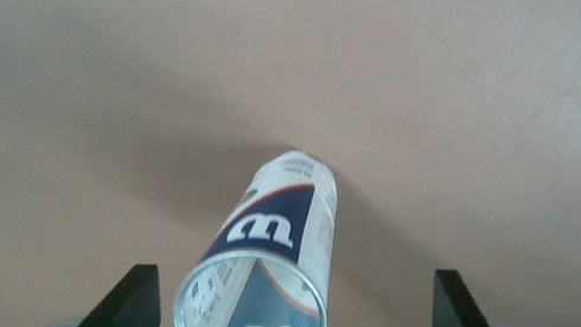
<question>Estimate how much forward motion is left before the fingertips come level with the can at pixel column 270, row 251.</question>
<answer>Something like 79mm.</answer>
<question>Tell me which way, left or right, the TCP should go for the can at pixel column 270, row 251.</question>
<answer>The can at pixel column 270, row 251? left.</answer>
